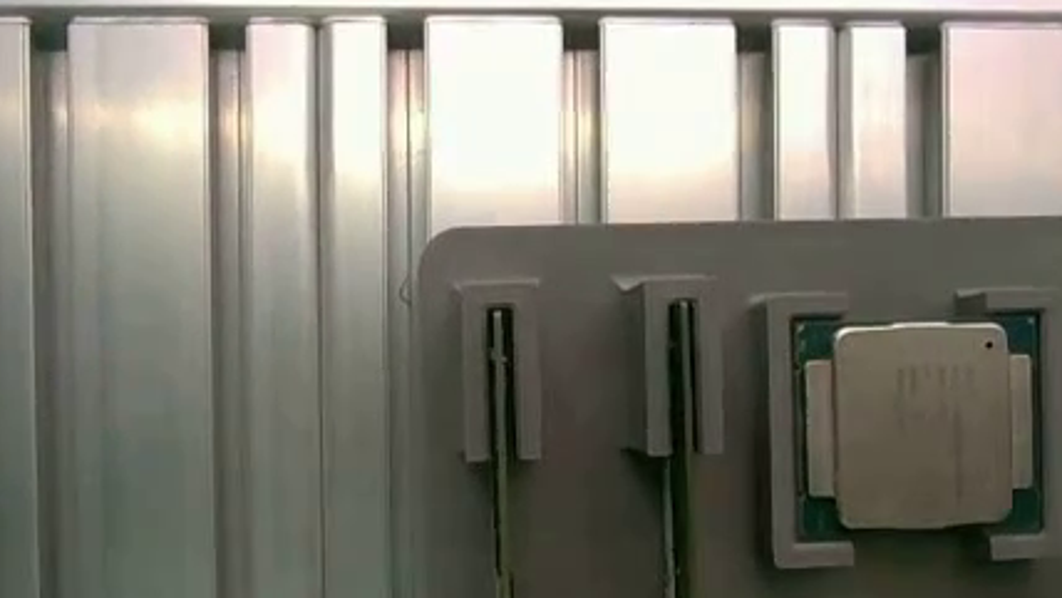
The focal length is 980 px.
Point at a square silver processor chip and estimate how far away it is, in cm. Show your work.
Position in the image: (924, 428)
Edges: (921, 323), (921, 527)
Size in the image = 527 - 323 = 204 px
Physical size: about 4.3 cm
Distance from the camera = focal length * physical size / size in the image = 980 * 4.3 / 204 = 20.7 cm
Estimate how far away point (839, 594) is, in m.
0.217
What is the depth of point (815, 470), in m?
0.205
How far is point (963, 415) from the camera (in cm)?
20.4
